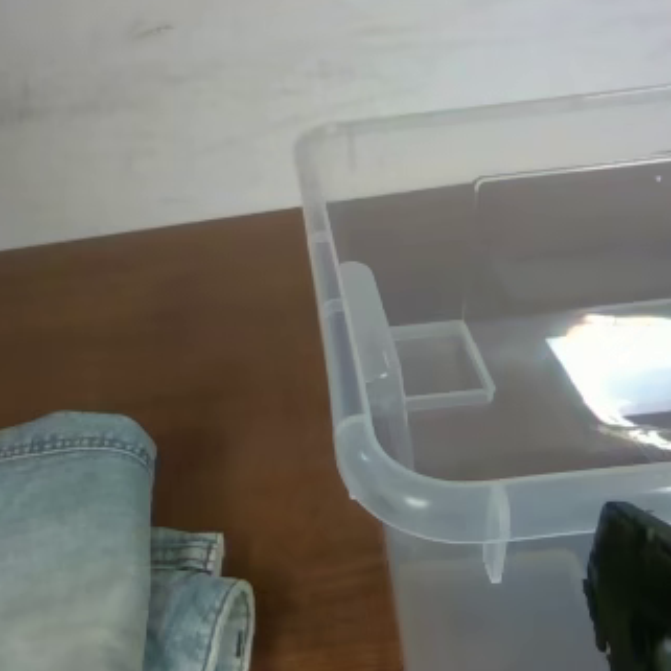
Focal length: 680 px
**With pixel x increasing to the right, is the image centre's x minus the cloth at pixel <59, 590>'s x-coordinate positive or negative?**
positive

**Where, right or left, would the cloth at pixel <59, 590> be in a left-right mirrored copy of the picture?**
right

